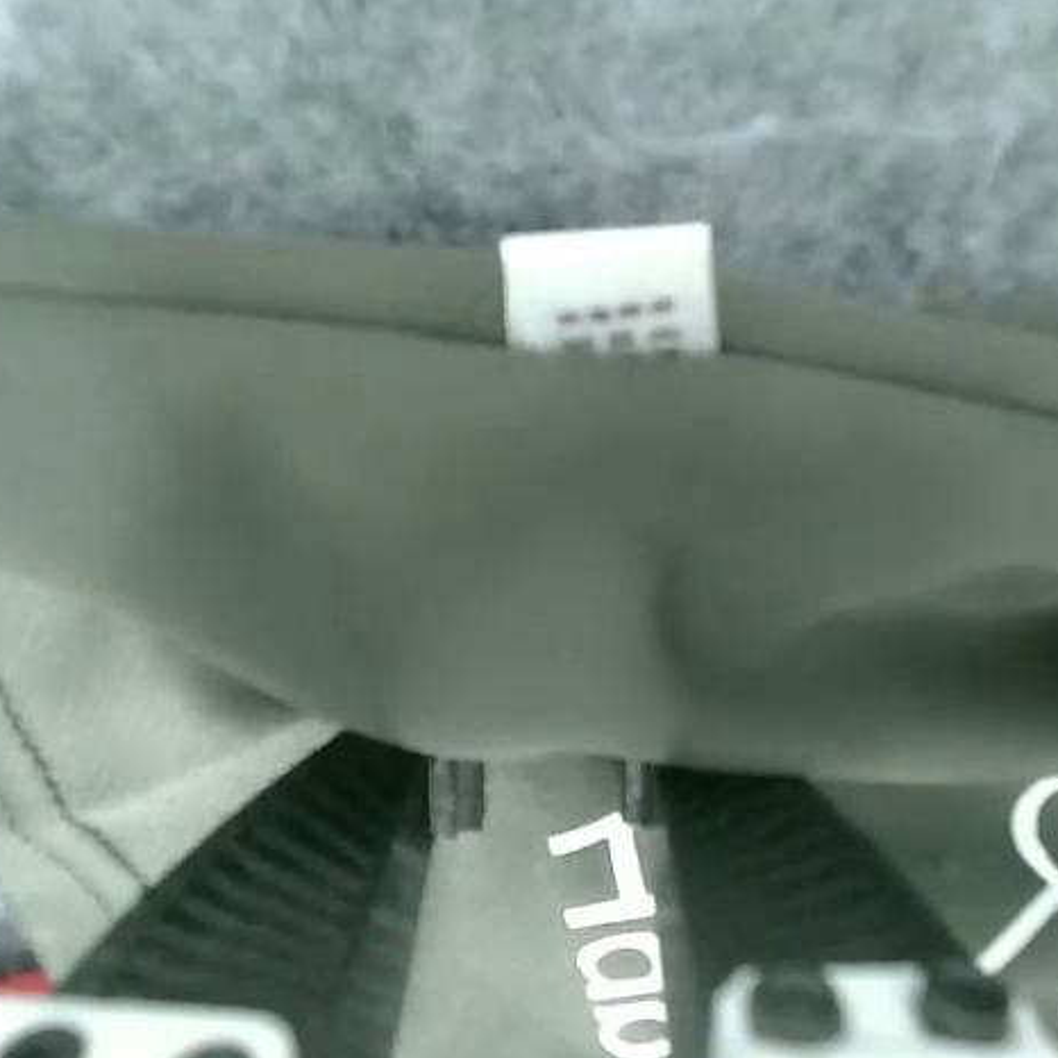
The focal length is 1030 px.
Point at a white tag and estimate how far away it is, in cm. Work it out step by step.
Pixel: (611, 289)
Edges: (505, 300), (713, 287)
Size in pixels = √((713 − 505)² + (300 − 287)²) = 208 px
Real size ≈ 1.8 cm
Distance = focal length × real size / size in pixels = 1030 × 1.8 / 208 = 8.9 cm
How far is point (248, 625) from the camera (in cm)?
10.8
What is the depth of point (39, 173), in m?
0.091
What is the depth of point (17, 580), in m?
0.104
